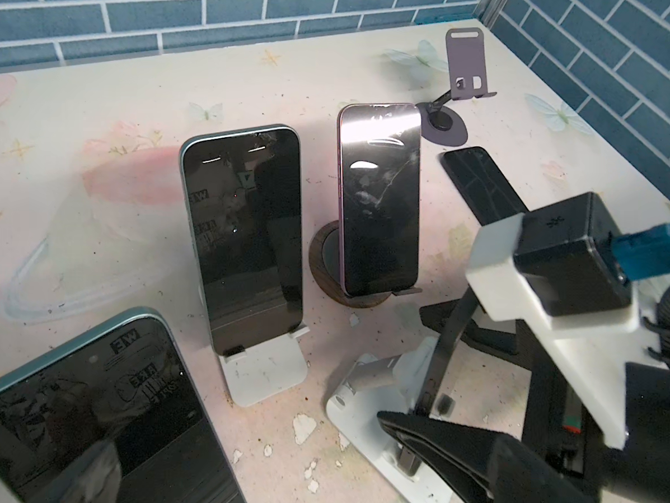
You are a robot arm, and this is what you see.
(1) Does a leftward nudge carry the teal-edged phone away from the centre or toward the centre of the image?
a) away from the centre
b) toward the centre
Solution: a
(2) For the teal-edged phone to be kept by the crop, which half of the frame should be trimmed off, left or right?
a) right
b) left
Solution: a
